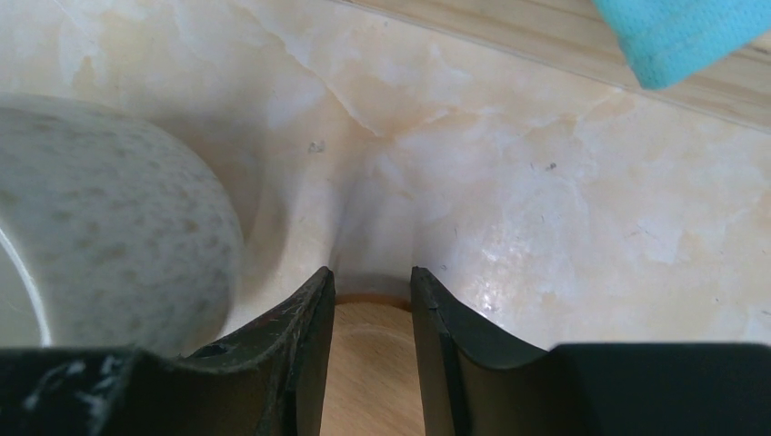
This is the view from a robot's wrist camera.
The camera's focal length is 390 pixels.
**Question:** Suppose the arm on whichever side of the frame is closer handles the mug at 121,241. Is that the right-side arm?
**Answer:** no

**Question:** To extend this photo's scene beyond the mug at 121,241, continuing away from the gripper, should I add canvas on the right or left edge?
**Answer:** left

